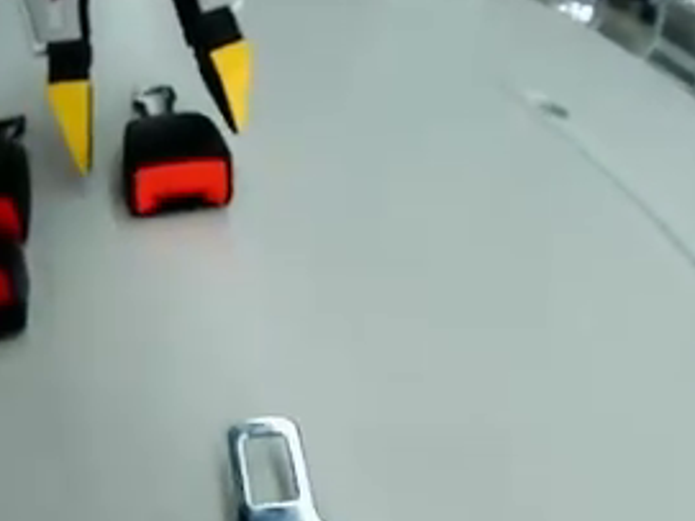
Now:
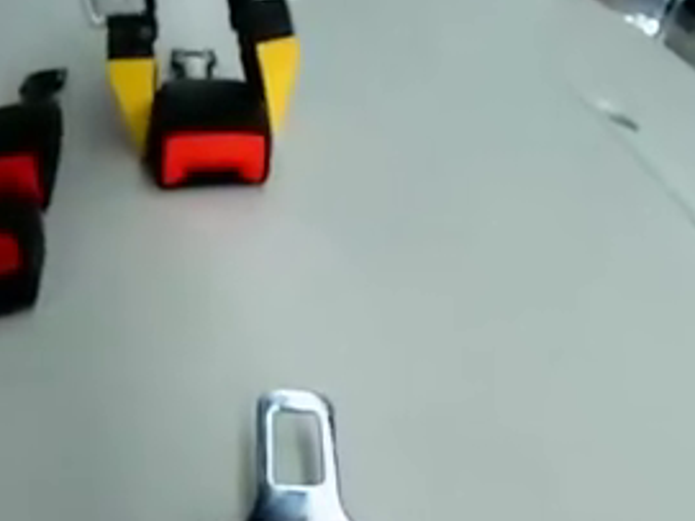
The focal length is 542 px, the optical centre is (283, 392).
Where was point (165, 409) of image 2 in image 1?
[158, 416]
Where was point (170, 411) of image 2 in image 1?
[163, 418]
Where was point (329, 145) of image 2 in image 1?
[283, 164]
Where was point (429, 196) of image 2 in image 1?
[380, 203]
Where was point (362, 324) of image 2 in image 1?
[330, 325]
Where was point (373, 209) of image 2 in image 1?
[329, 220]
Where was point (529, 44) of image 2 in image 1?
[465, 48]
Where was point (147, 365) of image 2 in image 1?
[137, 379]
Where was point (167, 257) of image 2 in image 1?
[144, 281]
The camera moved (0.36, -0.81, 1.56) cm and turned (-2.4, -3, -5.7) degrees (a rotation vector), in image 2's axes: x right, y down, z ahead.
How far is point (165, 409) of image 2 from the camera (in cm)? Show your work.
Match in image 1: (158, 416)
Lens distortion: small
With the camera's turn undone = (158, 416) rotated by (2.4, 3, 5.7) degrees = (187, 382)
Shift in y = 382 - 409 = -27 px
Pixels from centre = 382 - 392 = -10 px
Depth = (focal length · move down - pixels from centre · move ahead) / shift = (542 · (-0.81) - (-10) · 1.56) / (-27) = (-439.02 - (-15.6)) / (-27) = -423.42 / (-27) = 15.7 cm
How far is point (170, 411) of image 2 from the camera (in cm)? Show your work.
Match in image 1: (163, 418)
Lens distortion: small
With the camera's turn undone = (163, 418) rotated by (2.4, 3, 5.7) degrees = (192, 385)
Shift in y = 385 - 411 = -26 px
Pixels from centre = 385 - 392 = -7 px
Depth = (focal length · move down - pixels from centre · move ahead) / shift = (542 · (-0.81) - (-7) · 1.56) / (-26) = (-439.02 - (-10.92)) / (-26) = -428.1 / (-26) = 16.5 cm
